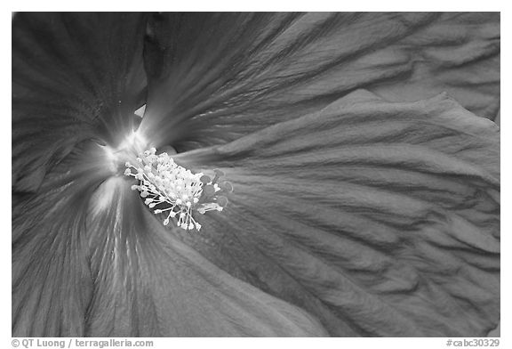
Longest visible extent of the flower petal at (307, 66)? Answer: 8.8 cm.
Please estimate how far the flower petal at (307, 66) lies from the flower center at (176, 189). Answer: 4.5 cm.
